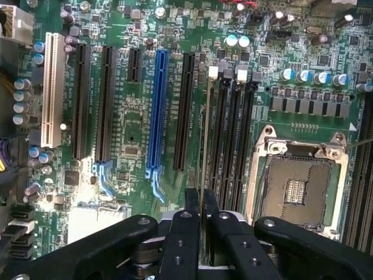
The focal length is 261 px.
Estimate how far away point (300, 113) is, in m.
0.202
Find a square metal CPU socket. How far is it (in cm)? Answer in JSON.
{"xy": [296, 182], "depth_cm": 20.7}
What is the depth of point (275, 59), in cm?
19.9
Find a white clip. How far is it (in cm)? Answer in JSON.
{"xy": [214, 72], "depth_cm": 18.4}
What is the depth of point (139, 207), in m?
0.213
